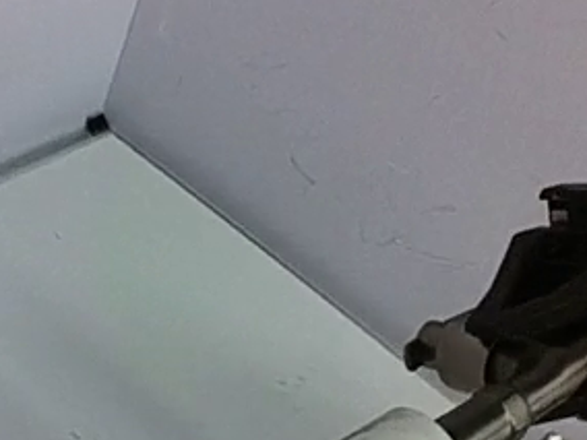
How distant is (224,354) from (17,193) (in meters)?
0.313

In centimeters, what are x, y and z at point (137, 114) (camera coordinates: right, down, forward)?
(-21.4, -14.8, 95.4)

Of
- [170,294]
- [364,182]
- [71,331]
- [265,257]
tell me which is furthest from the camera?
[265,257]

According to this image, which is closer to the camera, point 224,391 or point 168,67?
point 224,391

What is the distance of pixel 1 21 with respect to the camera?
69.3 cm

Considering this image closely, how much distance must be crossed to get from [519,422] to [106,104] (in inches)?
34.45

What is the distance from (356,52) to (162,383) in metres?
0.412

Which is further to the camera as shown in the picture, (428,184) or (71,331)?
(428,184)

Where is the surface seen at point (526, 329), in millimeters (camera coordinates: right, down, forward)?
(79, 36, 228)

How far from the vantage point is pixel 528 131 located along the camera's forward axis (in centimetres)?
70.5

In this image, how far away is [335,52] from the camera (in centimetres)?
77.9

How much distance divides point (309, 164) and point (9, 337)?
0.406 metres

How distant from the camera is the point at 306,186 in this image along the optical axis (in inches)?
33.94

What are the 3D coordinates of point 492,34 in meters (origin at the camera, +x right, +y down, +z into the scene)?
(0.205, -0.189, 0.685)

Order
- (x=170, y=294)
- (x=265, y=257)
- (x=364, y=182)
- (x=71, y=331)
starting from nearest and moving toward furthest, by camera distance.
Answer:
(x=71, y=331) → (x=170, y=294) → (x=364, y=182) → (x=265, y=257)

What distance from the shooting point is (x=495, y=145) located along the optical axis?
727 mm

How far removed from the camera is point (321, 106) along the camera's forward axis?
814 millimetres

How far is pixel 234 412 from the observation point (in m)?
0.683

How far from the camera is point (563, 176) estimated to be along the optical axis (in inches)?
27.67

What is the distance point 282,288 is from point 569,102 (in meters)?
0.400

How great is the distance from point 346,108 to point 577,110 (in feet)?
0.857

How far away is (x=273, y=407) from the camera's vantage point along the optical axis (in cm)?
70.8

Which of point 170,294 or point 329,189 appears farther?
point 329,189
